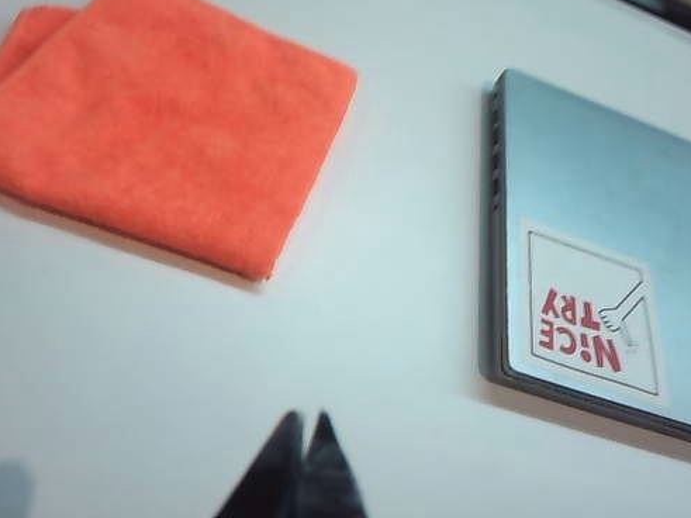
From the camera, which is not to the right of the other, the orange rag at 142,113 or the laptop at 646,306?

The orange rag

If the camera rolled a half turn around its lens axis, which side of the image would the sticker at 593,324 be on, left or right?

Left

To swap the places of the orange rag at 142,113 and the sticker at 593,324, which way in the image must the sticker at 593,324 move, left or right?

Left

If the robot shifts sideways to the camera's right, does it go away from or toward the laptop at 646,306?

Toward

